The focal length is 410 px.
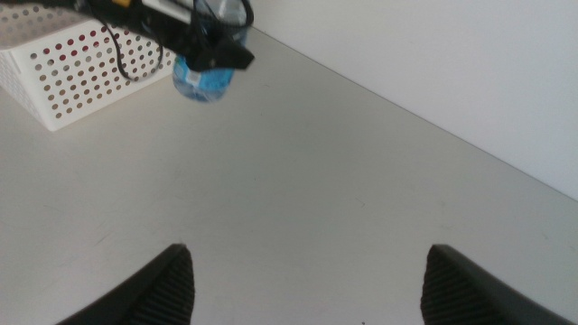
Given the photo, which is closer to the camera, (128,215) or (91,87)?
(128,215)

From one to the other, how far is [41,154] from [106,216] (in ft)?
0.481

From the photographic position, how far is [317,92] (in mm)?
685

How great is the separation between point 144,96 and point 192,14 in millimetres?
303

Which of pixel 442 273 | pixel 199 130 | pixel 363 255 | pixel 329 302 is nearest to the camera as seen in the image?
pixel 442 273

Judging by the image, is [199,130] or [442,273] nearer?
[442,273]

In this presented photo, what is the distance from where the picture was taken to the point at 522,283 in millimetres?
467

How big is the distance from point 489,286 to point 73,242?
0.479 meters

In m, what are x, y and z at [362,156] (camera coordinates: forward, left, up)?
(0.591, -0.106, 0.007)

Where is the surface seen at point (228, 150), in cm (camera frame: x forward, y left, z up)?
(58.2, 8.7, 1.6)

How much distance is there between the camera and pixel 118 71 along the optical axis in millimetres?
600

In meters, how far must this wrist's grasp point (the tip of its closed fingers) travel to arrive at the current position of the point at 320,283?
0.352

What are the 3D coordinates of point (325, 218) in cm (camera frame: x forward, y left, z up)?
(51.3, -4.6, -7.2)

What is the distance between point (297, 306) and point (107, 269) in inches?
8.26

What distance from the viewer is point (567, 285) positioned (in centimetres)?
46.8

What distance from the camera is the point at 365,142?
61.2cm

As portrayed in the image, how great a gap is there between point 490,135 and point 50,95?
614 millimetres

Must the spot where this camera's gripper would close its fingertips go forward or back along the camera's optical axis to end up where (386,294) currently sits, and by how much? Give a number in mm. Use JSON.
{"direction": "forward", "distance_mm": 331}

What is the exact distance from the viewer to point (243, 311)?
42.6 cm

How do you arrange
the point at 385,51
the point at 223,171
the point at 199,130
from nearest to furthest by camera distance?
the point at 223,171 < the point at 199,130 < the point at 385,51

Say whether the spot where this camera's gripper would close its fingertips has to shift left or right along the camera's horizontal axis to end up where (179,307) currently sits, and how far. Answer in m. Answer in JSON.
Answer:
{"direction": "left", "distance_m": 0.035}

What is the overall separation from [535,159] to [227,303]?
0.461m

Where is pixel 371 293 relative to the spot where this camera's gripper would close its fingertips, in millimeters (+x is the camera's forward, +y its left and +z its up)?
(330, -83, -113)

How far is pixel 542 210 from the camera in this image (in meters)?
0.544

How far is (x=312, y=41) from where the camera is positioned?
735mm

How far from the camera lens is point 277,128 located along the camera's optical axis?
0.618 metres
